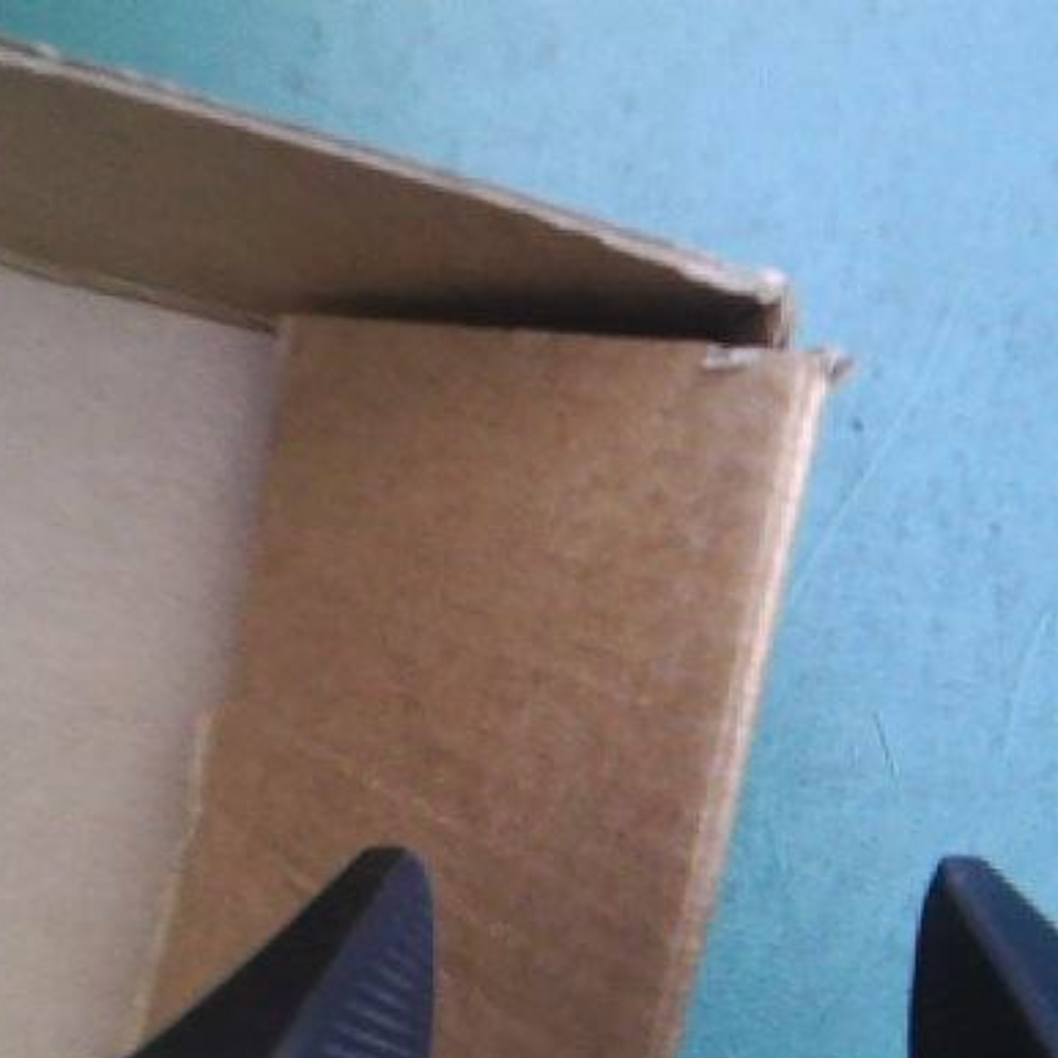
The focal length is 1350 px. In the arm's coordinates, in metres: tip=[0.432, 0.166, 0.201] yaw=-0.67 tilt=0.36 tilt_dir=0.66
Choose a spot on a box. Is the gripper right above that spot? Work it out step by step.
Box: at (135, 659)
Where the gripper would land: (674, 947)
Offset right in the picture: about -0.078 m
Offset up in the picture: about 0.019 m
Picture right, in the arm's axes = (cos(yaw), sin(yaw)) = (cos(-0.67), sin(-0.67)) = (0.784, -0.621)
Picture up, in the arm's axes = (-sin(yaw), cos(yaw)) = (0.621, 0.784)
Move = offset right * picture right + offset up * picture up = -0.078 * (0.784, -0.621) + 0.019 * (0.621, 0.784) = (-0.049, 0.063) m
New position = tip + move = (0.432, 0.166) + (-0.049, 0.063) = (0.383, 0.229) m
Length of the move = sqrt((-0.049)^2 + 0.063^2) = 0.080 m
Lined up (within 0.02 m)? 0.080 >= 0.02, so no
